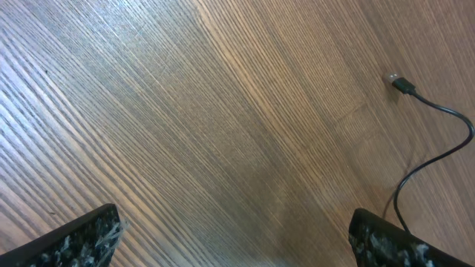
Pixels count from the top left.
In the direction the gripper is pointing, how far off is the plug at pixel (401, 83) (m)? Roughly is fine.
0.18 metres

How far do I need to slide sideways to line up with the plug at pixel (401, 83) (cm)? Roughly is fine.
right by 17 centimetres

